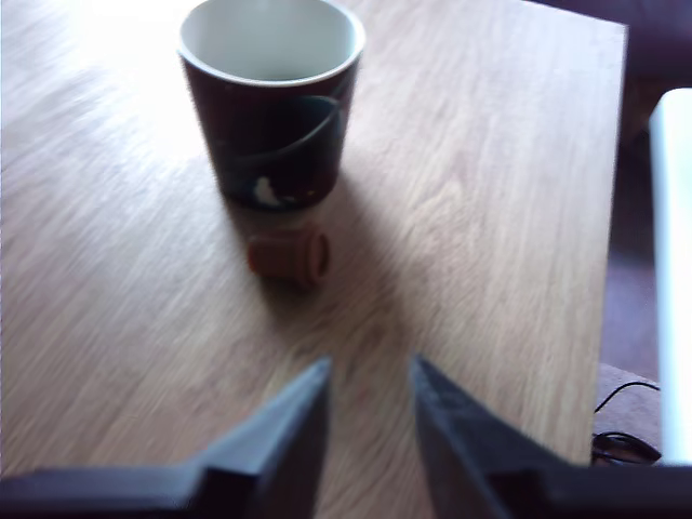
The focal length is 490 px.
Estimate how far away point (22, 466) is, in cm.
17.3
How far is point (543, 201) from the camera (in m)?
0.280
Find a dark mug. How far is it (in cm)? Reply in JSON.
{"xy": [270, 64], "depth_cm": 26.6}
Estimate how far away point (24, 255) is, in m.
0.228
